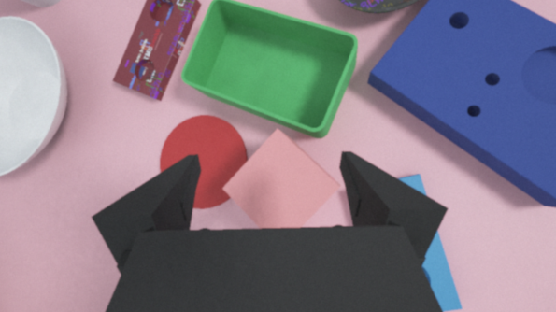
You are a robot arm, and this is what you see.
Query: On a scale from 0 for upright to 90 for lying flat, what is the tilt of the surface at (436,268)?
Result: 90°
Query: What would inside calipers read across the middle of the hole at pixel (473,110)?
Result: 9 millimeters
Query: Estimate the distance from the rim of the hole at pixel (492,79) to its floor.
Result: 10 millimeters
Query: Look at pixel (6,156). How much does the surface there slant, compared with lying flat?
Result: 42°
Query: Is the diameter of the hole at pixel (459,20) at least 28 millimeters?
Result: No
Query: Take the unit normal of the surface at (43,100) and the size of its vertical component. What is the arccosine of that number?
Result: 0°
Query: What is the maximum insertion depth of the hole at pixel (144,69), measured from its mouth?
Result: 7 millimeters
